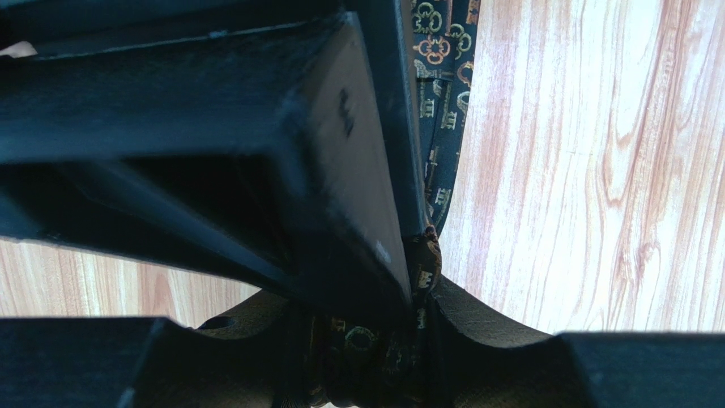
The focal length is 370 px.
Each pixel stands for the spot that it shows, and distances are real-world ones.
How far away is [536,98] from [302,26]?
0.397ft

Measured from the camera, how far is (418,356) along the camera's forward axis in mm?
103

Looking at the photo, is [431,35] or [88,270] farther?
[88,270]

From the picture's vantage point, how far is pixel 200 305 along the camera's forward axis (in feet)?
0.534

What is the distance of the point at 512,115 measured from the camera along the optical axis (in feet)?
0.465

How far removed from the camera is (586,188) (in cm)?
14.6

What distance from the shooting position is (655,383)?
0.101 feet

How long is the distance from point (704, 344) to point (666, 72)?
0.146m

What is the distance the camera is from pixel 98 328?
0.110 ft

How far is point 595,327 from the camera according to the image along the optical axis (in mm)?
157

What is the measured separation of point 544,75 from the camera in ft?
0.455

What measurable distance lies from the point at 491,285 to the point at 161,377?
141mm

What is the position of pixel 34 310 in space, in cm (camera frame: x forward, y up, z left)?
(16.6, -4.7, 15.2)

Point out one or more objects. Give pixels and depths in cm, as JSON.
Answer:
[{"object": "patterned fabric", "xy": [442, 127], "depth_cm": 13.6}]

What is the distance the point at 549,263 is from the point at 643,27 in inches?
3.76

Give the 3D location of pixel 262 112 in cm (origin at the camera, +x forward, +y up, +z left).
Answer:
(3.6, 0.9, 1.0)

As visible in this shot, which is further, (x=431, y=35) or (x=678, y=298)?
(x=678, y=298)

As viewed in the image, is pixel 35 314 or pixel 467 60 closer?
pixel 467 60
